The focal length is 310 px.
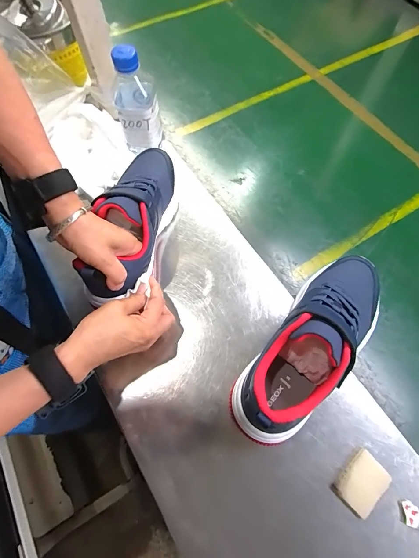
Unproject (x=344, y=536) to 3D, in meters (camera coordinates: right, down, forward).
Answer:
(0.139, 0.263, 0.320)

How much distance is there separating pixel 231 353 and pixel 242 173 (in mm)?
321

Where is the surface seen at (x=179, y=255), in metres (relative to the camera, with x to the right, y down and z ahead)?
(-0.043, -0.035, 0.443)

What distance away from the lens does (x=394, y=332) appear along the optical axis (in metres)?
0.43

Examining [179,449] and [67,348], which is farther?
[179,449]

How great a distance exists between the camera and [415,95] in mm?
644

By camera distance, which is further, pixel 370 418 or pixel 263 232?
pixel 263 232

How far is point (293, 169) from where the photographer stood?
1.793 ft

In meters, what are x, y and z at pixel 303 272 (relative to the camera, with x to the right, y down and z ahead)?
(0.143, -0.011, 0.461)

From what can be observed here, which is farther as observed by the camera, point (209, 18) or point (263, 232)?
point (209, 18)

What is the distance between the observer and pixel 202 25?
2.317 feet

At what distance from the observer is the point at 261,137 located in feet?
1.88

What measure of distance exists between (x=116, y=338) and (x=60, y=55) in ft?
1.59

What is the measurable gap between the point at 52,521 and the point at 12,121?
0.87m

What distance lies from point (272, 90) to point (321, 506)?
69.2 centimetres

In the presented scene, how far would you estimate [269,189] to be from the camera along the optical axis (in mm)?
529

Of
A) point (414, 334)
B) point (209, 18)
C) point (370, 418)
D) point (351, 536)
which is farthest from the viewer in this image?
point (209, 18)

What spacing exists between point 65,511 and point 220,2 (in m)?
1.29

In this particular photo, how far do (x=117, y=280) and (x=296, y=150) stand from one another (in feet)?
1.41

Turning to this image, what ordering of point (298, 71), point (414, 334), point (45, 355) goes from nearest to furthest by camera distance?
point (45, 355) → point (414, 334) → point (298, 71)

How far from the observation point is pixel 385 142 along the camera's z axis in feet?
1.81

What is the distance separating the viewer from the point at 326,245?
48.0 cm

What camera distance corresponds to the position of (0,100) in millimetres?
256
